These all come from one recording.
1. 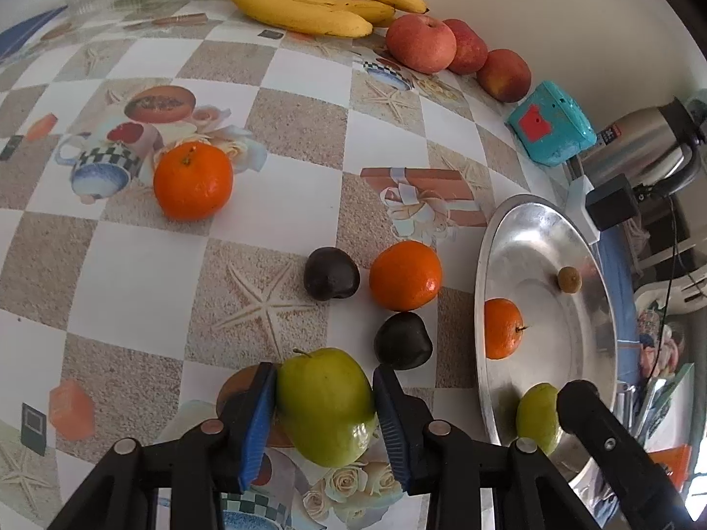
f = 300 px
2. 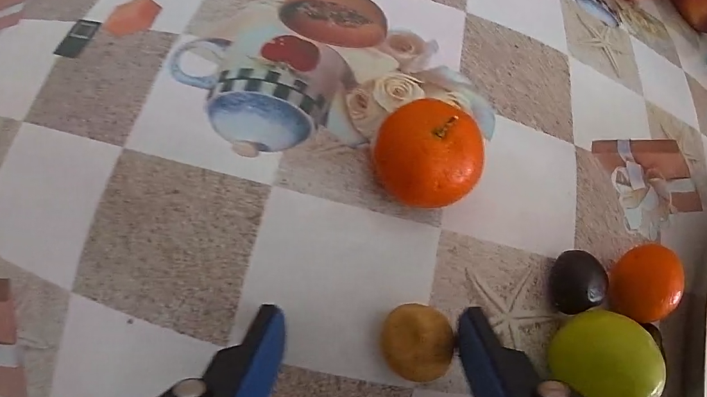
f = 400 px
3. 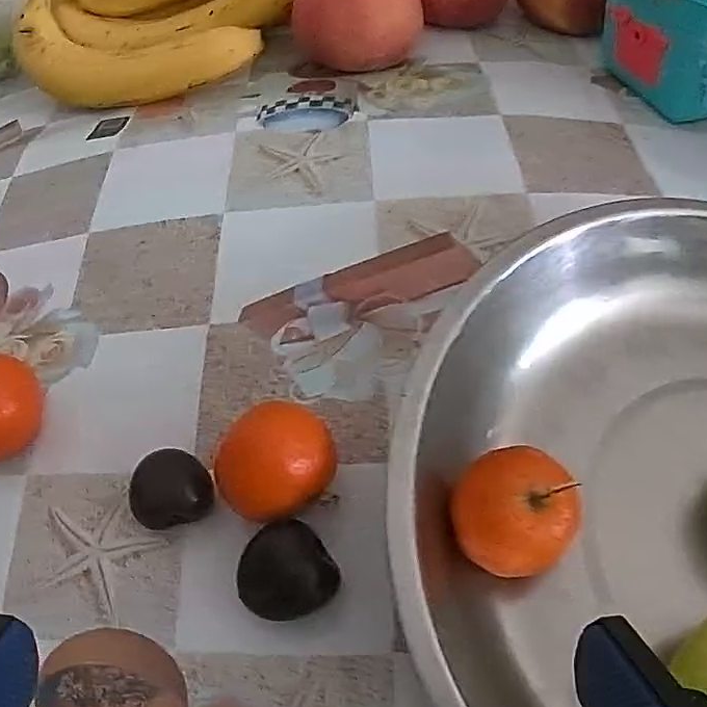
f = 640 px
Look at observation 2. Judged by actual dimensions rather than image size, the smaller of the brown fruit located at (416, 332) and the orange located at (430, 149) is the brown fruit.
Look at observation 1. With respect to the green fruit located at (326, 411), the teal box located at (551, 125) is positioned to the right in the frame.
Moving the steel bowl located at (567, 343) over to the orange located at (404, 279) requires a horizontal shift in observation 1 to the left.
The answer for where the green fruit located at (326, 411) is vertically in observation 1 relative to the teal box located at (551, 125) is down.
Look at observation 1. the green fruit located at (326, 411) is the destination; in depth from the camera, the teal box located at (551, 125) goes closer
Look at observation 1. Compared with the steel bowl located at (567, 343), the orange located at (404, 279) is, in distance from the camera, closer.
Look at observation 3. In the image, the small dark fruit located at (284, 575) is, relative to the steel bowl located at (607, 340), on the left.
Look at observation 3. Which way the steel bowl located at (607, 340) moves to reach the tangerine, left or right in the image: left.
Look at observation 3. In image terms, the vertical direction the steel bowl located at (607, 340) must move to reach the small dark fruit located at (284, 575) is down.
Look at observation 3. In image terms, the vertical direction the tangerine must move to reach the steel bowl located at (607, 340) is up.
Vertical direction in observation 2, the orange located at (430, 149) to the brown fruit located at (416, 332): down.
